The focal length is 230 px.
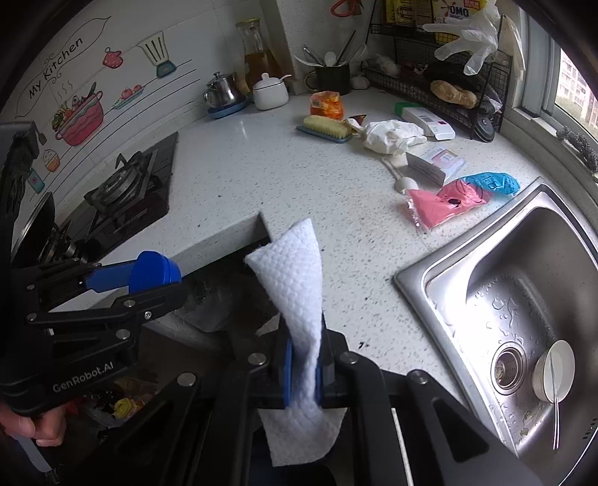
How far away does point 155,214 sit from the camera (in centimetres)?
32.4

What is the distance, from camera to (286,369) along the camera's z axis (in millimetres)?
73

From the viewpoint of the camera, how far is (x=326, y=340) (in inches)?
3.57

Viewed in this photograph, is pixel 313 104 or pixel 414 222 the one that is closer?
pixel 414 222

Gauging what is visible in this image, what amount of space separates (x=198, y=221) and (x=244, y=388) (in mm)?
280

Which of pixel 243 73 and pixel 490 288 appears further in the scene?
pixel 243 73

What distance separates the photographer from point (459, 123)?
334 mm

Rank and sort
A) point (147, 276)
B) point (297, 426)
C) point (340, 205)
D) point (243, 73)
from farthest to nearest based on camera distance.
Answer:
point (243, 73)
point (340, 205)
point (147, 276)
point (297, 426)

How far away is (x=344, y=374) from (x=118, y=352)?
97 millimetres

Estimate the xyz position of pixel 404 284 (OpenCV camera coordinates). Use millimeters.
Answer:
(93, 27, 188)

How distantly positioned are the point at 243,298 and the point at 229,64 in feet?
2.34

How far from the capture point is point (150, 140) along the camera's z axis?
54.6 centimetres

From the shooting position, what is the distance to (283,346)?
0.09 meters

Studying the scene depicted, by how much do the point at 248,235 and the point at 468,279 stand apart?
27.1 cm

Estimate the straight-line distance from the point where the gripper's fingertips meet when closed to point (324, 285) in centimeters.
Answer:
8.3

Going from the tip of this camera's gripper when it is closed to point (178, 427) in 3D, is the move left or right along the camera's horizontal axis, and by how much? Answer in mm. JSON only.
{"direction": "left", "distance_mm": 35}

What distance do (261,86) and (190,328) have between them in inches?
26.06

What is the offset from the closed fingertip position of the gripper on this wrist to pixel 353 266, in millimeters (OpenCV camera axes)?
(49, -25, 85)

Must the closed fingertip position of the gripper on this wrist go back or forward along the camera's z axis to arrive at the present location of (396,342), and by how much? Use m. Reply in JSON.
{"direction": "forward", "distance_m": 0.039}

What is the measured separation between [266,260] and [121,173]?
0.54 metres

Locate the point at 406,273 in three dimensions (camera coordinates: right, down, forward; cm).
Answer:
(9.7, 1.8, 19.4)

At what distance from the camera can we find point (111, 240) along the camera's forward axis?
0.32m

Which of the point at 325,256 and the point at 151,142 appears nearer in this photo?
the point at 325,256

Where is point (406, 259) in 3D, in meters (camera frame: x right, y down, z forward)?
(0.104, 0.005, 0.206)

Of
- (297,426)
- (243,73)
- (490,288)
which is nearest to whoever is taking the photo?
(297,426)

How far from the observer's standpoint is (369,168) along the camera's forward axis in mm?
287

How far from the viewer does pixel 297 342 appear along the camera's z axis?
0.09m
